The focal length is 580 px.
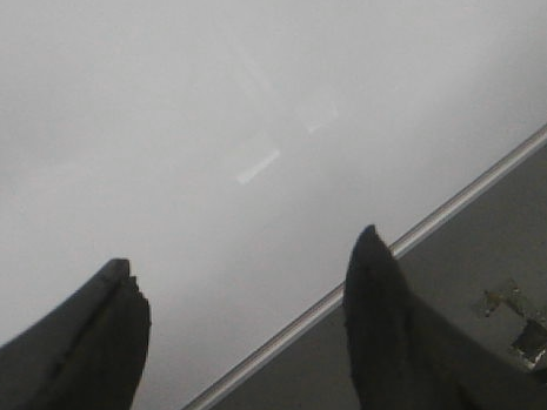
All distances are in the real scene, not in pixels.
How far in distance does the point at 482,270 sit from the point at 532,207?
6.65 inches

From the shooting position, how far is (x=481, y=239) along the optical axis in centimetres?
117.7

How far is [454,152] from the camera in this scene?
1.485 feet

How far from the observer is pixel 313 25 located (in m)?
0.35

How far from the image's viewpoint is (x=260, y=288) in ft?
1.39

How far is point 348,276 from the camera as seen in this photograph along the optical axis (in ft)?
0.41

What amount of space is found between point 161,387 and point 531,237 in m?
0.95

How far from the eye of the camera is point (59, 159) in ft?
1.03

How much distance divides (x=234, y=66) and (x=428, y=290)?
91.2cm

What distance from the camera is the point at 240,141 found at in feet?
1.19

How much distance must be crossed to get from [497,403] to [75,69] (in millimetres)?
274

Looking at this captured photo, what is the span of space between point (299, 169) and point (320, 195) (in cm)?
3.0

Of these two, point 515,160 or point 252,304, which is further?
point 515,160

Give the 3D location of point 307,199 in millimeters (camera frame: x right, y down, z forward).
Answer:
(24, -4, 407)

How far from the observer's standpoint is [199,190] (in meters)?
0.37

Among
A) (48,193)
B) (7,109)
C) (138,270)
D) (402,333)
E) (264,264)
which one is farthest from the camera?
(264,264)

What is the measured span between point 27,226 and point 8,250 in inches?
0.70

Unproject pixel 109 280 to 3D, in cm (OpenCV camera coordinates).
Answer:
(-3.0, 1.4, 10.5)

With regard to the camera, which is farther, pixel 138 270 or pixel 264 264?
pixel 264 264

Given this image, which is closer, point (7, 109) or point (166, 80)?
point (7, 109)

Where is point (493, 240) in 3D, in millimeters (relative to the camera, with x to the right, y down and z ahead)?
(433, 68, 1174)

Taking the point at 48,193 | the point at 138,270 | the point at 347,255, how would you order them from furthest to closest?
the point at 347,255
the point at 138,270
the point at 48,193

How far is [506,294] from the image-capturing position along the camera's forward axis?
44.72 inches
